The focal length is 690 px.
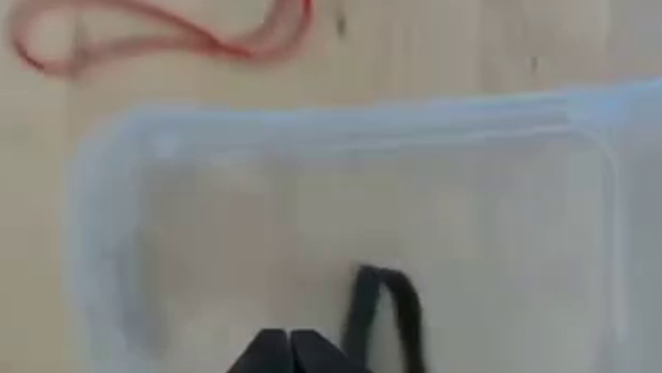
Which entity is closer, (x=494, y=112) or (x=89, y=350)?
(x=89, y=350)

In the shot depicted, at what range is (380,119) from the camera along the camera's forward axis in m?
0.243

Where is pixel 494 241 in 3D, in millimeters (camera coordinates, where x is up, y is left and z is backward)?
(-20, -56, -254)

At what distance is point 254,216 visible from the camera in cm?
23.1

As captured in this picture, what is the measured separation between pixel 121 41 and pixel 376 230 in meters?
0.107

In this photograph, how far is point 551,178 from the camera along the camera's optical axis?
260 mm

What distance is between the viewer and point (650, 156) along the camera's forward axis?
10.65 inches

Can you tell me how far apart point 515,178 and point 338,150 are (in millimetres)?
64

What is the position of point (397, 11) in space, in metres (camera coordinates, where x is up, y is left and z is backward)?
(0.059, -0.021, -0.245)

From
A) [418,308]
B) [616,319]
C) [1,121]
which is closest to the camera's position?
[1,121]

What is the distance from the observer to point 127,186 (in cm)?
22.0

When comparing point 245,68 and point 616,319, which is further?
point 616,319

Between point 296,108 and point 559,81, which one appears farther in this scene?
point 559,81

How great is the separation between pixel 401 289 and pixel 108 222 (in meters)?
0.104

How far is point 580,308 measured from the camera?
26.3 cm

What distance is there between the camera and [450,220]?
0.249m

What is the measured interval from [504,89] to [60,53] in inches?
6.00

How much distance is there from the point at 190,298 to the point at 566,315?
0.135 m

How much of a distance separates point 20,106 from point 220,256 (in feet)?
0.271

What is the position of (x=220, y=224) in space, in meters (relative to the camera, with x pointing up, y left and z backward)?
(-0.013, 0.038, -0.228)

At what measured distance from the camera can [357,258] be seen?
0.241 meters

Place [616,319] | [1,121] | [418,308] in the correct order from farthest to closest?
[616,319], [418,308], [1,121]

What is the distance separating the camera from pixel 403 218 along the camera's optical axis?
0.245 m
